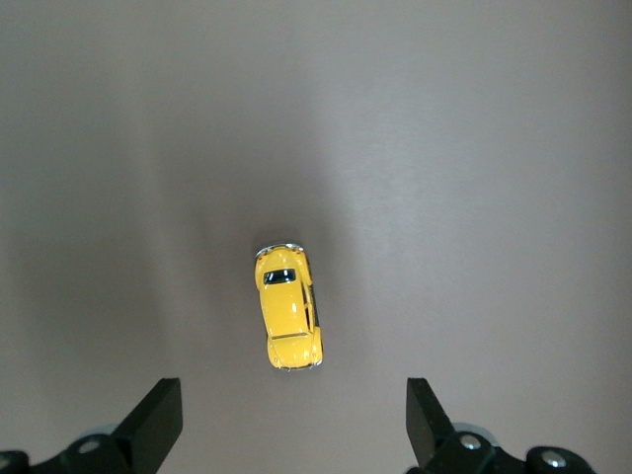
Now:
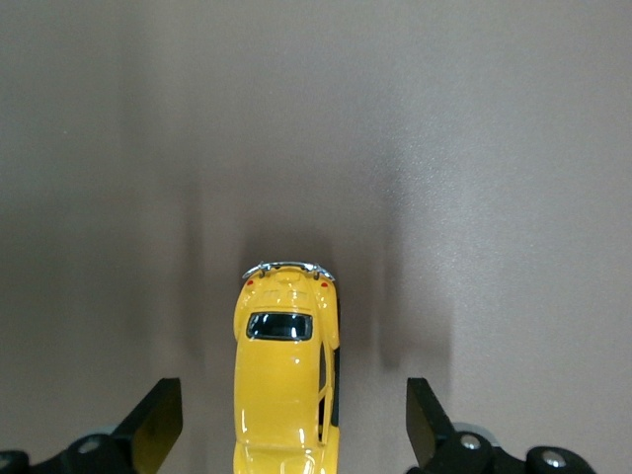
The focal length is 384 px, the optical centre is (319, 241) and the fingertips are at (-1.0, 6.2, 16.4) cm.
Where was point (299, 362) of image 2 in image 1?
[292, 293]
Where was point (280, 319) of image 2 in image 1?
[279, 273]
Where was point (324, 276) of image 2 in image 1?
[297, 249]
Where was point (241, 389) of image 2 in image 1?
[265, 311]
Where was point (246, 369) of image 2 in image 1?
[266, 301]
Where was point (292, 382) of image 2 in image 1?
[290, 303]
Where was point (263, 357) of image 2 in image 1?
[273, 294]
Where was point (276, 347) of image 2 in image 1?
[279, 287]
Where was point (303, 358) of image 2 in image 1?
[294, 291]
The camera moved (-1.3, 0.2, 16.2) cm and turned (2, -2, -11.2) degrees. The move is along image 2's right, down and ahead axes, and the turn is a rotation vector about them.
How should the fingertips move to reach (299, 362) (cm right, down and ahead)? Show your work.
Match in image 1: (292, 293)
Lens distortion: small
Without the rotation = (292, 293) rotated by (-2, 2, 11.2) degrees = (294, 302)
Shift in y = 302 − 362 = -60 px
Pixels from centre = 302 − 241 = 61 px
Depth = (focal length × move down − pixels from centre × move ahead) ÷ shift = (384 × 0.2 − 61 × 16.2) ÷ (-60) = (76.8 − 988.2) ÷ (-60) = -911.4 ÷ (-60) = 15.2 cm
Right of the camera = (x − centre x) × depth ÷ focal length = (299 − 319) × 15.2 ÷ 384 = -0.8 cm
Down from the camera = (y − centre y) × depth ÷ focal length = (362 − 241) × 15.2 ÷ 384 = 4.8 cm
From the fingertips = (right, down, depth) − fingertips = (-0.8, 4.8, 15.2) − (-1.0, 6.2, 16.4) = (0.2, -1.4, -1.2) cm
Between the fingers? maybe
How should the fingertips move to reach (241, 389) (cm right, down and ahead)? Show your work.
Match in image 1: (265, 311)
Lens distortion: small
Without the rotation = (265, 311) rotated by (-2, 2, 11.2) degrees = (264, 314)
Shift in y = 314 − 389 = -75 px
Pixels from centre = 314 − 241 = 73 px
Depth = (focal length × move down − pixels from centre × move ahead) ÷ shift = (384 × 0.2 − 73 × 16.2) ÷ (-75) = (76.8 − 1182.6) ÷ (-75) = -1105.8 ÷ (-75) = 14.7 cm
Right of the camera = (x − centre x) × depth ÷ focal length = (241 − 319) × 14.7 ÷ 384 = -3.0 cm
Down from the camera = (y − centre y) × depth ÷ focal length = (389 − 241) × 14.7 ÷ 384 = 5.7 cm
From the fingertips = (right, down, depth) − fingertips = (-3.0, 5.7, 14.7) − (-1.0, 6.2, 16.4) = (-2.0, -0.5, -1.7) cm
Between the fingers? yes
